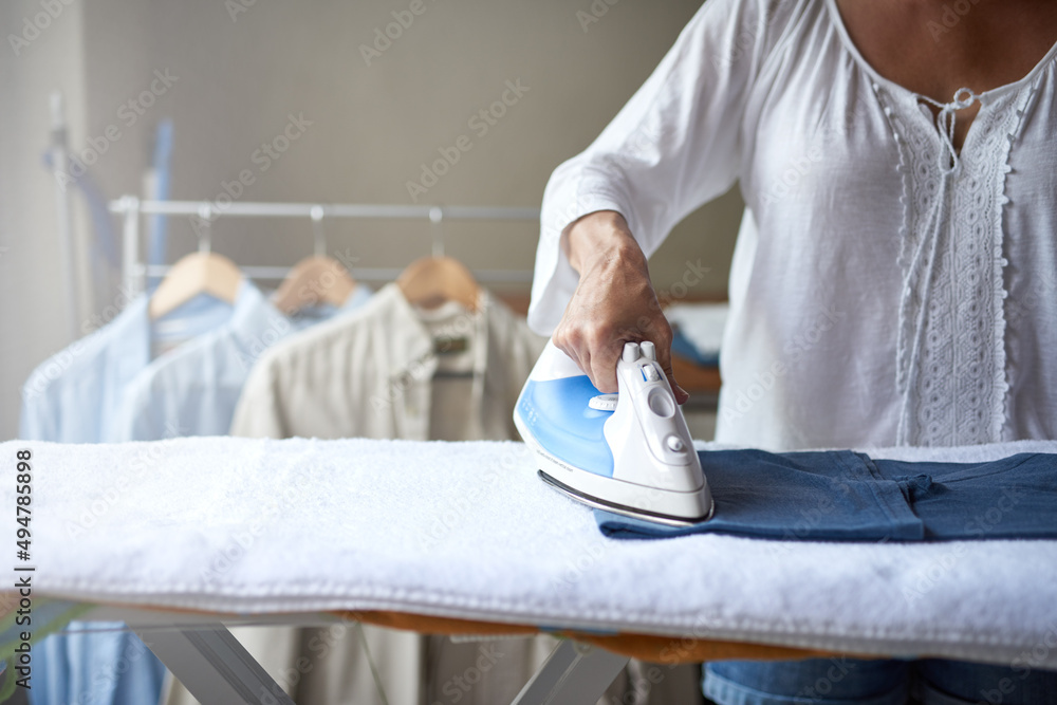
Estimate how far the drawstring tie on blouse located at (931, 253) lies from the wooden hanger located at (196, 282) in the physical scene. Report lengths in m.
Approximately 1.269 m.

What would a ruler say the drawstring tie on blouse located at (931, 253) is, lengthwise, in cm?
around 37.8 cm

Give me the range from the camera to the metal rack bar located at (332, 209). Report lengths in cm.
Its depth is about 181.4 cm.

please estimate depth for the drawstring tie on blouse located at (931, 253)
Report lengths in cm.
Its depth is about 98.8 cm.

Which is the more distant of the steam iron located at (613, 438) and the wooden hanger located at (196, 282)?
The wooden hanger is the farther one.

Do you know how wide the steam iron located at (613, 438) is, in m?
About 0.128 m across.

